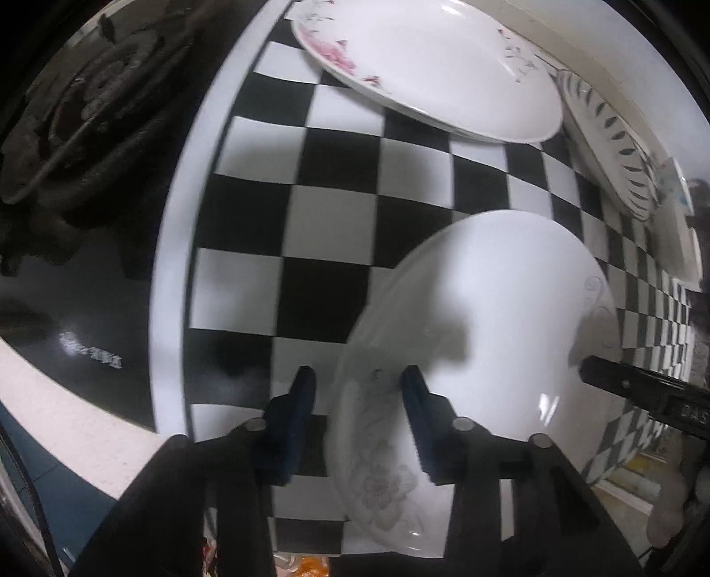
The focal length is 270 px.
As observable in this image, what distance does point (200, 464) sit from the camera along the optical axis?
0.056m

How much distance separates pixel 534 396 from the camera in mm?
140

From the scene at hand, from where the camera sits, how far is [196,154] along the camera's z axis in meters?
0.110

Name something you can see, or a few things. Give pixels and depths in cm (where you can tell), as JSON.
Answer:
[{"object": "plain white plate", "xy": [488, 310], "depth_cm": 12.8}, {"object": "pink-flowered plate", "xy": [425, 66]}, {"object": "blue-striped plate", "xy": [612, 147]}, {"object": "black gas stove", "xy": [80, 132]}, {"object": "black-and-white checkered cloth", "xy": [310, 221], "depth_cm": 12.8}]

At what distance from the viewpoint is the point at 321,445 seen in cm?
12.9

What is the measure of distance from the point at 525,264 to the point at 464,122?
0.098 meters

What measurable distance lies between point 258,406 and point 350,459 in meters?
0.055

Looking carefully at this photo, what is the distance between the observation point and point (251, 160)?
122mm

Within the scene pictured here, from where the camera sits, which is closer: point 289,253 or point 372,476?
point 372,476

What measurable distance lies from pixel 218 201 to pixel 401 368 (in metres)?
0.121

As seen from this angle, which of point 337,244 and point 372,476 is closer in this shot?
point 372,476

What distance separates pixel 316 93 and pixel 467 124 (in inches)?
3.77

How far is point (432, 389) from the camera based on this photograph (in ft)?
0.416

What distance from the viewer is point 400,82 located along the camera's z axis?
0.446 ft

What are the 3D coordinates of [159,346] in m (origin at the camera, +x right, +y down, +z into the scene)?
(-0.100, 0.023, 0.109)

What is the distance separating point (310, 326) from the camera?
12.8 cm

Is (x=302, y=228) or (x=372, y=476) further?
(x=302, y=228)

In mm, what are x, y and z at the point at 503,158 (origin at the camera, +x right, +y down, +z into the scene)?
(100, -98, 147)
